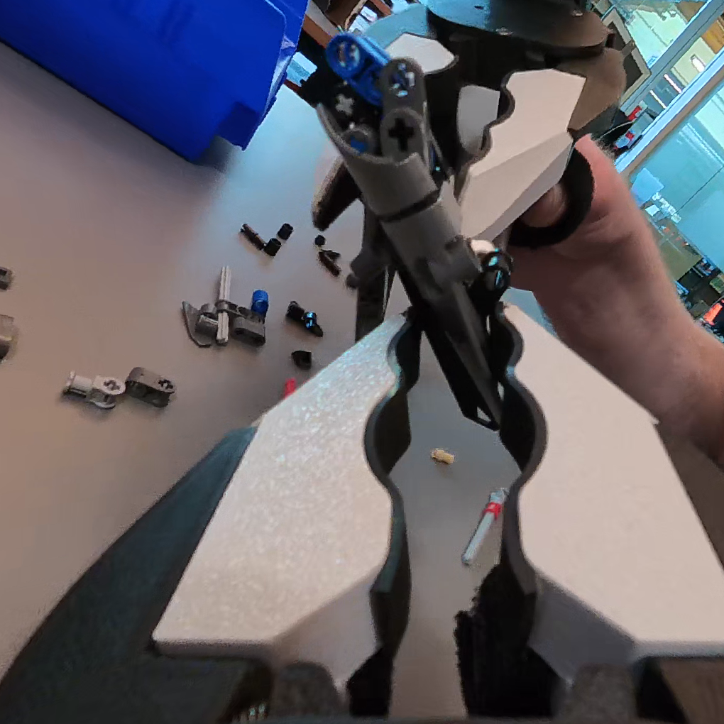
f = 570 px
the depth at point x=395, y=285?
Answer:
approx. 423 millimeters
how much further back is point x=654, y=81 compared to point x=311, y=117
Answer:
approx. 3935 millimeters
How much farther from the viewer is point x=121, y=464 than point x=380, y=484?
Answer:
approx. 112 millimeters
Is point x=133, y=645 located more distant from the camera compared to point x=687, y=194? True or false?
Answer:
false
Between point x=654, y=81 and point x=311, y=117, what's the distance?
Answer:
approx. 5152 millimeters
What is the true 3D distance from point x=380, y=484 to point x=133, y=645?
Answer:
approx. 34 millimeters
